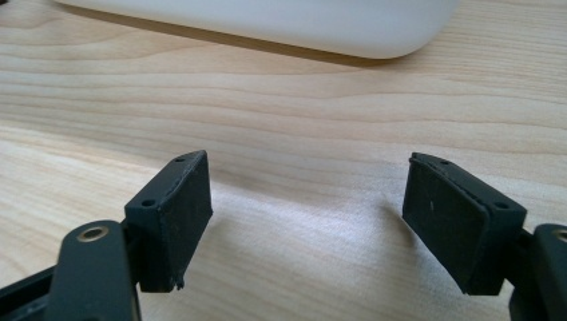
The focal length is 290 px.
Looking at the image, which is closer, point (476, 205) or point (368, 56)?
point (476, 205)

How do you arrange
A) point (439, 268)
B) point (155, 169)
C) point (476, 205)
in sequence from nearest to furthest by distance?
point (476, 205)
point (439, 268)
point (155, 169)

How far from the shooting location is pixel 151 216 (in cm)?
6.3

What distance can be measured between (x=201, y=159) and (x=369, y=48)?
0.09m

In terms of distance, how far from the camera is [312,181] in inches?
4.55

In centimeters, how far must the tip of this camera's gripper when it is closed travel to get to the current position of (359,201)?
2.2

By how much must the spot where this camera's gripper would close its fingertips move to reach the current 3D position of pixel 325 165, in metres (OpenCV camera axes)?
(0.009, -0.005, 0.007)

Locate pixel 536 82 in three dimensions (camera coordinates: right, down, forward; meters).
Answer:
(0.121, -0.037, 0.138)

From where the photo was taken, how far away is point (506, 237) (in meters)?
0.06

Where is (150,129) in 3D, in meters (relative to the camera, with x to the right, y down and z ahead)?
(-0.060, -0.014, 0.132)

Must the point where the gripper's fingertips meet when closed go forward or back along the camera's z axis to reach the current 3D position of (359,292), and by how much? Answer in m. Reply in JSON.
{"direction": "back", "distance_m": 0.018}

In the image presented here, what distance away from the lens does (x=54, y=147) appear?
128 millimetres

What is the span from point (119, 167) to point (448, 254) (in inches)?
4.83

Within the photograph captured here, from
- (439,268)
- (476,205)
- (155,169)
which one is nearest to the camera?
(476,205)

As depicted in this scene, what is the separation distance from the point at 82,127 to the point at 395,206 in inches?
5.55

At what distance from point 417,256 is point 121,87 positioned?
0.15 meters

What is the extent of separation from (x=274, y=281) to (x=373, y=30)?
0.361 feet

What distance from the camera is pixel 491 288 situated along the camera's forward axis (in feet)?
0.22

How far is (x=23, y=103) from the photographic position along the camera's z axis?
5.62 inches

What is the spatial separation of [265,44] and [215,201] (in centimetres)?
9.2

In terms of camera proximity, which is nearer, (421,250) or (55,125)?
(421,250)

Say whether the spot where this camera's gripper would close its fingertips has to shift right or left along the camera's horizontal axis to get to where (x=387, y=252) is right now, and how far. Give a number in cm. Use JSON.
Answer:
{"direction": "right", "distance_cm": 2.7}

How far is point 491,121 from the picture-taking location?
127mm

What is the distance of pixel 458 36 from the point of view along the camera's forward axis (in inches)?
6.14

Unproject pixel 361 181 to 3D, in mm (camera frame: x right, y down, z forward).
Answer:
(31, 8, 115)

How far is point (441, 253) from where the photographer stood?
7.5 cm

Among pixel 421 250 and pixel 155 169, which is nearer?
pixel 421 250
